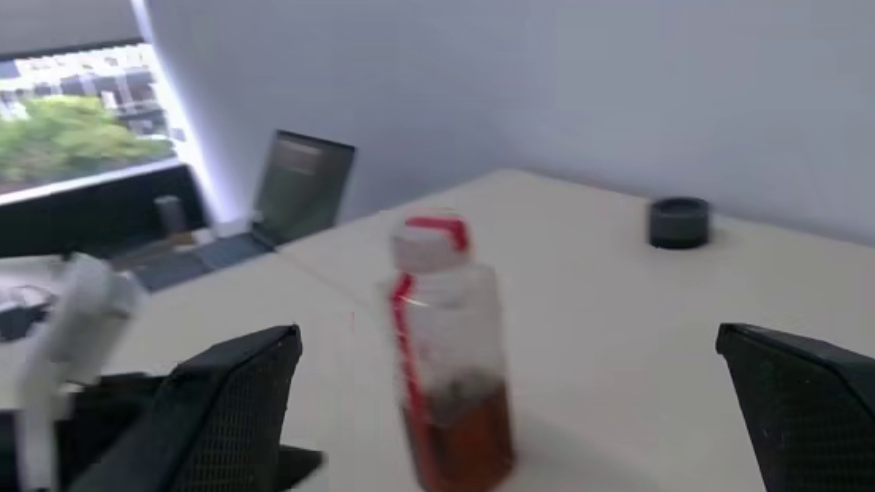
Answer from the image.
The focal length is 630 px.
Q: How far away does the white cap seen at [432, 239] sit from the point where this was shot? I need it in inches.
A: Close to 11.7 inches.
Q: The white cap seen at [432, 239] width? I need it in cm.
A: It's about 3.8 centimetres across.
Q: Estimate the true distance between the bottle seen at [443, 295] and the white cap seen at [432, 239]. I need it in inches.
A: Best guess: 1.1 inches.
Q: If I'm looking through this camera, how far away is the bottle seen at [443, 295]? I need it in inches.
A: About 11.8 inches.
